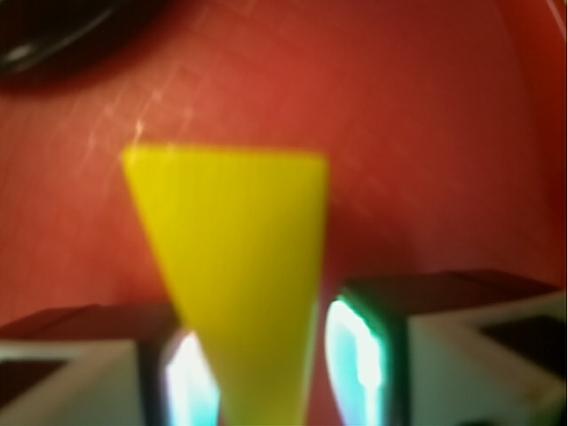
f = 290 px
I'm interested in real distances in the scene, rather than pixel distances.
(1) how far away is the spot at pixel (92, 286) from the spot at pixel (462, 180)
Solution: about 93 mm
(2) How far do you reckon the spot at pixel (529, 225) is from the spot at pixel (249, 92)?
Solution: about 78 mm
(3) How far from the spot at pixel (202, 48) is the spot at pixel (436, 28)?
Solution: about 56 mm
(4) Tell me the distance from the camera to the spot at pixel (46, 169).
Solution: about 66 mm
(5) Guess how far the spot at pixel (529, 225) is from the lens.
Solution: about 70 mm
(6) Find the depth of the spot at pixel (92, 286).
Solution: about 69 mm
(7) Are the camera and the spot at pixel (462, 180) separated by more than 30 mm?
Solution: yes
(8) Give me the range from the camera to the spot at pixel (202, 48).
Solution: about 65 mm
